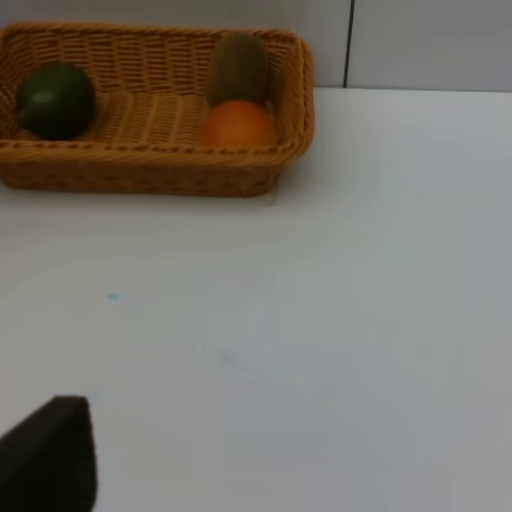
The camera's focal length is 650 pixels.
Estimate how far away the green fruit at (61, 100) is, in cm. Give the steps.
Physical size ≈ 6.7 cm
Edge pixels: (16, 100), (95, 100)
Size in the image = 95 - 16 = 79 px
Distance = focal length × physical size / size in the image = 650 × 6.7 / 79 = 55.1 cm
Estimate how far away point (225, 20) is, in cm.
65.8
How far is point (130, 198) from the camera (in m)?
0.56
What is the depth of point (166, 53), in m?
0.64
